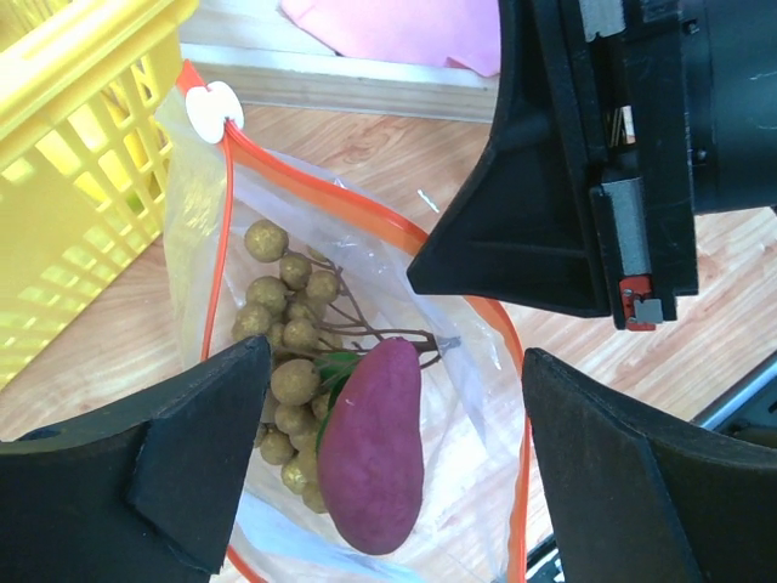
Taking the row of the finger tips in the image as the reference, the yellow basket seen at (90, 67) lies above it.
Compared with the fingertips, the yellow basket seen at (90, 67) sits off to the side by 10 cm left.
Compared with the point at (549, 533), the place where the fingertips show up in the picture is higher.
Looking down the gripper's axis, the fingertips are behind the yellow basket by 7 cm.
